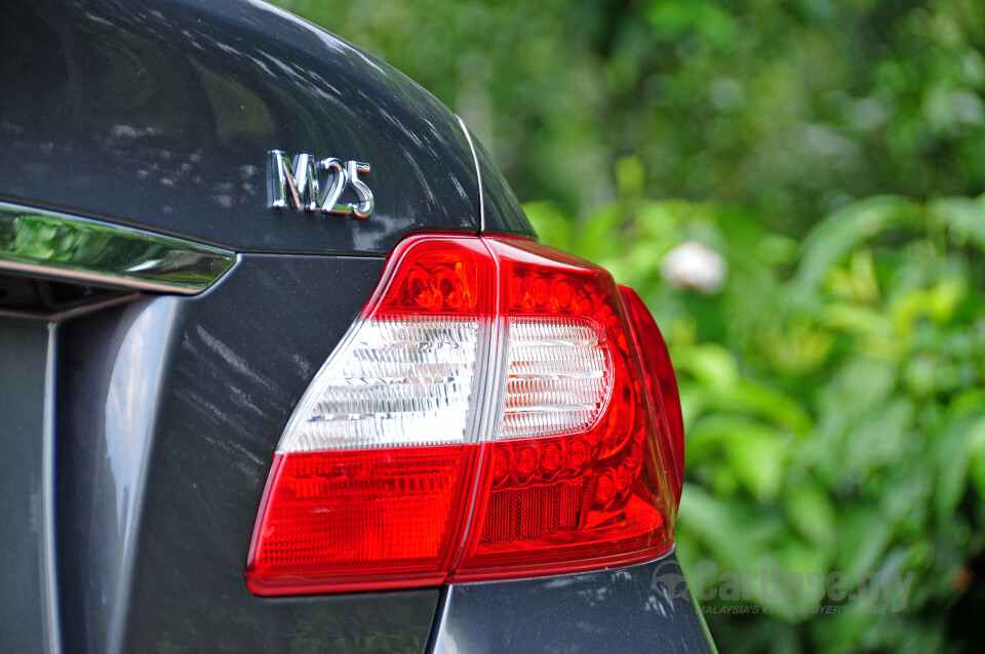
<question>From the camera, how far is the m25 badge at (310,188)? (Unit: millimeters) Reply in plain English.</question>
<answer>Maybe 965 mm.</answer>
